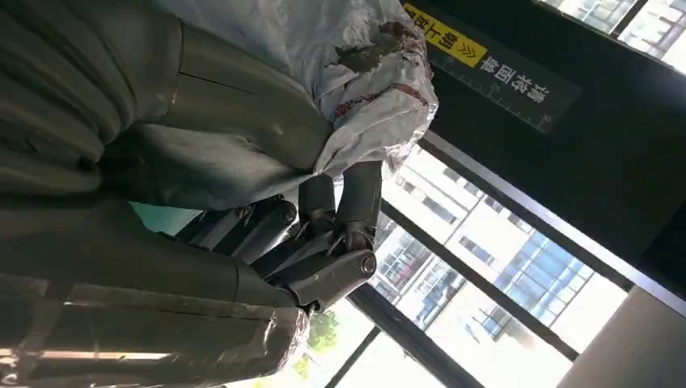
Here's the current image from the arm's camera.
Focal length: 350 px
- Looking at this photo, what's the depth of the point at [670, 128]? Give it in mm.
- Around 265 mm.
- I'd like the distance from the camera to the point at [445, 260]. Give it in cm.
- The camera is 264.7 cm from the point at [445, 260].
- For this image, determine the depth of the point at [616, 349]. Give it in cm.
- It's about 206.4 cm away.
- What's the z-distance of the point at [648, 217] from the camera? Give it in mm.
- Looks like 260 mm.
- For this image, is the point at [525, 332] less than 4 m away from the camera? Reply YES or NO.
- YES
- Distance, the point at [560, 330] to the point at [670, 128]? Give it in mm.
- Around 2601 mm.
